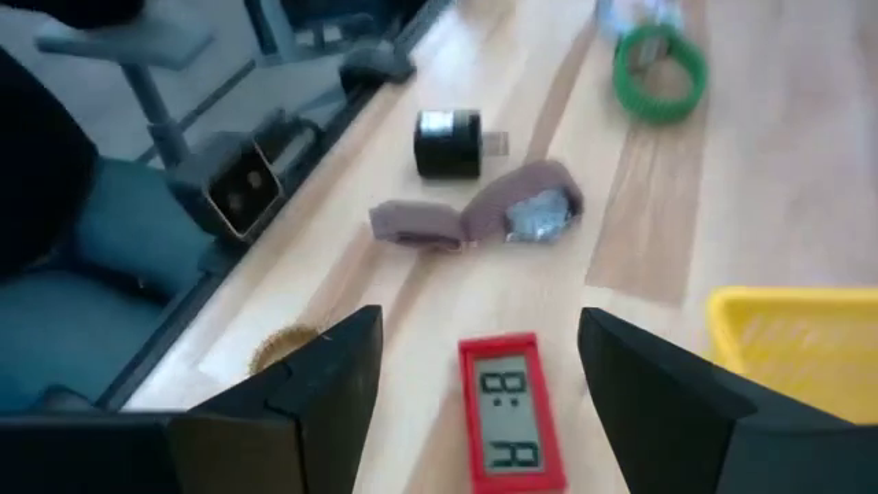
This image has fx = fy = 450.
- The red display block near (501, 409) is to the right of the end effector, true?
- Yes
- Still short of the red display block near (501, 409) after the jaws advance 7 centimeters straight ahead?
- No
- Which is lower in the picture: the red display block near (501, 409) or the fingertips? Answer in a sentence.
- The red display block near (501, 409) is lower in the picture.
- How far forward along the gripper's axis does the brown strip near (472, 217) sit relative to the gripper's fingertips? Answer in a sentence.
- For the fingertips to be even with the brown strip near (472, 217), the arm must advance 5 inches.
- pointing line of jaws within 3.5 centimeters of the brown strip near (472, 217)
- Yes
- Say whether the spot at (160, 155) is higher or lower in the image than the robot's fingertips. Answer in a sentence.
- In the image, the spot at (160, 155) appears higher than the robot's fingertips.
